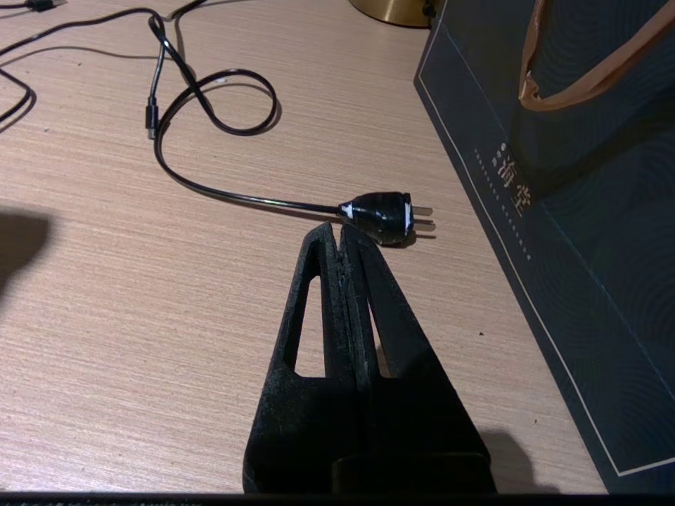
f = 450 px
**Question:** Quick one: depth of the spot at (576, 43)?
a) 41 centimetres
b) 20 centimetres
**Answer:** b) 20 centimetres

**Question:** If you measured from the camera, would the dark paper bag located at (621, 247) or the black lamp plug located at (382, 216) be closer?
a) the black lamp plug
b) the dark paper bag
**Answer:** b) the dark paper bag

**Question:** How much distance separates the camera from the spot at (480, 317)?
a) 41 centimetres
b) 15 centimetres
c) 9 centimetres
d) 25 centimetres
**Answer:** d) 25 centimetres

